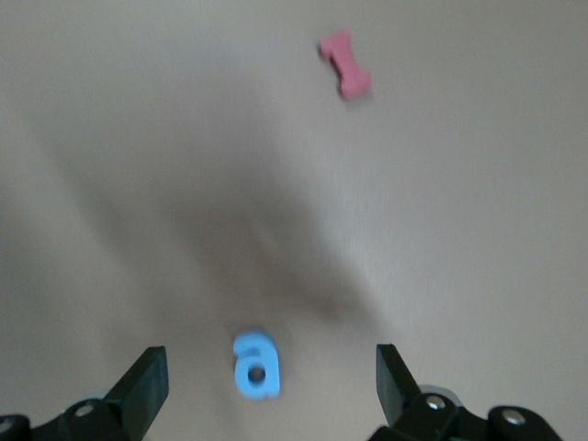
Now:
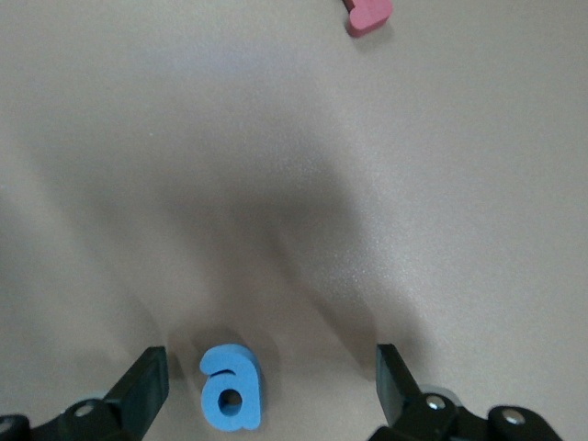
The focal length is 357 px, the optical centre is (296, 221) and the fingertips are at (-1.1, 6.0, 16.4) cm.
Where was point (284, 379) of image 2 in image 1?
[297, 357]
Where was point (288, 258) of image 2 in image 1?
[278, 262]
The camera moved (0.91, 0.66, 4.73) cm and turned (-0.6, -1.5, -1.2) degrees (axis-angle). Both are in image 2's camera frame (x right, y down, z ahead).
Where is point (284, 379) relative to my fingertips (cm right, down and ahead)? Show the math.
In image 1: (297, 357)
Lens distortion: small
Without the rotation = (297, 357) rotated by (0.6, 1.5, 1.2) degrees = (304, 353)
Disparity in y = 353 - 379 = -26 px
Pixels from centre = 353 - 221 = 132 px
Depth = (focal length * move down - pixels from centre * move ahead) / disparity = (357 * 0.66 - 132 * 4.73) / (-26) = (235.62 - 624.36) / (-26) = -388.74 / (-26) = 15.0 cm
Right of the camera = (x - centre x) * depth / focal length = (284 - 296) * 15.0 / 357 = -0.5 cm
Down from the camera = (y - centre y) * depth / focal length = (379 - 221) * 15.0 / 357 = 6.6 cm
Offset = (right, down, depth) - fingertips = (-0.5, 6.6, 15.0) - (-1.1, 6.0, 16.4) = (0.6, 0.6, -1.4) cm
Between the fingers? yes
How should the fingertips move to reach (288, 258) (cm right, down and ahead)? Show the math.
In image 1: (278, 262)
Lens distortion: too large to triangulate
Depth ≈ 14.8 cm
Right of the camera = (x - centre x) * depth / focal length = (288 - 296) * 14.8 / 357 = -0.3 cm
Down from the camera = (y - centre y) * depth / focal length = (258 - 221) * 14.8 / 357 = 1.5 cm
Offset = (right, down, depth) - fingertips = (-0.3, 1.5, 14.8) - (-1.1, 6.0, 16.4) = (0.8, -4.5, -1.6) cm
Between the fingers? no
